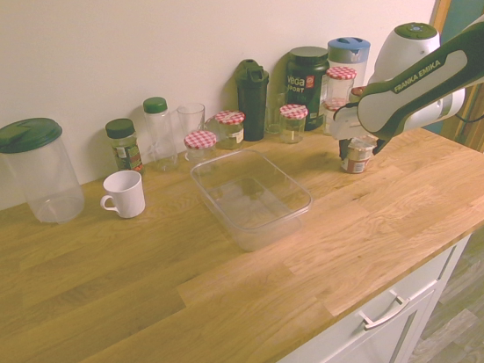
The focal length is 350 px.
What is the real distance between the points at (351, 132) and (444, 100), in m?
0.220
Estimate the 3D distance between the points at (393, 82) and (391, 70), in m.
0.116
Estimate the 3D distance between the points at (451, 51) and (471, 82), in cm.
4.7
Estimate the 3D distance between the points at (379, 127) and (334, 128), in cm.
19.0
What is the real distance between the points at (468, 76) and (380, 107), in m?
0.139
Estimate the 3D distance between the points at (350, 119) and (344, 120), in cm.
1.3
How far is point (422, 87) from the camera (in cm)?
48.6
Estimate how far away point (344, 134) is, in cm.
77.3
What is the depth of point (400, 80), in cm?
51.6
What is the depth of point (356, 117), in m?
0.730
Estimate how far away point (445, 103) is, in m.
0.567
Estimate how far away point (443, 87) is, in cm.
46.1
